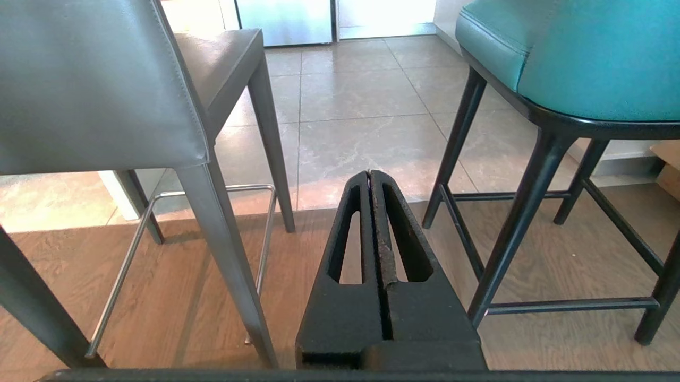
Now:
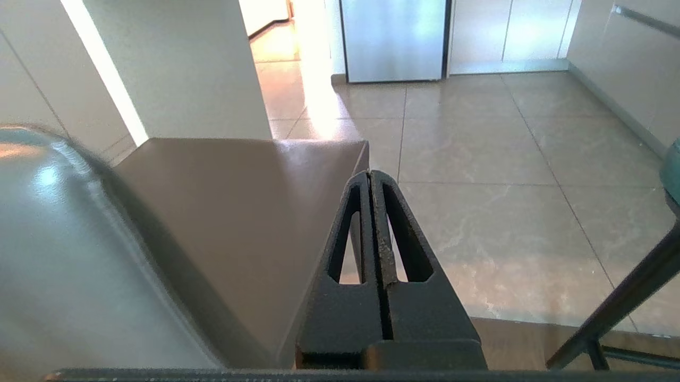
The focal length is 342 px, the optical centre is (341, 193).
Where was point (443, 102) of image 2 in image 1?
[335, 61]
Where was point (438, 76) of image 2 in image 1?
[329, 40]
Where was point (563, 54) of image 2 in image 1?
[430, 19]
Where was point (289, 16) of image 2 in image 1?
out of view
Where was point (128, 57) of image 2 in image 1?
out of view
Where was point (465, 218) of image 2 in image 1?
[359, 143]
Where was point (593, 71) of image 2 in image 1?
[451, 30]
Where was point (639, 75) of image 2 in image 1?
hidden
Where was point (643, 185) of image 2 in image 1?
[487, 109]
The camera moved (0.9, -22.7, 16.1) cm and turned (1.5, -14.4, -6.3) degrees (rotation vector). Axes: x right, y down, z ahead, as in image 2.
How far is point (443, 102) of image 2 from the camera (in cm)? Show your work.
Match in image 1: (335, 61)
Lens distortion: small
Without the rotation = (335, 61) rotated by (-1.5, 14.4, 6.3) degrees = (437, 72)
Parallax in y = 72 − 102 = -30 px
Pixels from centre = 72 − 193 = -121 px
Depth = (focal length × move down − pixels from centre × move ahead) / parallax = (342 × (-22.7) − (-121) × 16.1) / (-30) = (-7763.4 − (-1948.1)) / (-30) = -5815.3 / (-30) = 193.8 cm
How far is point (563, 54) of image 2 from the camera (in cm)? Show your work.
Match in image 1: (430, 19)
Lens distortion: small
Without the rotation = (430, 19) rotated by (-1.5, 14.4, 6.3) degrees = (549, 28)
Parallax in y = 28 − 54 = -26 px
Pixels from centre = 28 − 193 = -165 px
Depth = (focal length × move down − pixels from centre × move ahead) / parallax = (342 × (-22.7) − (-165) × 16.1) / (-26) = (-7763.4 − (-2656.5)) / (-26) = -5106.9 / (-26) = 196.4 cm
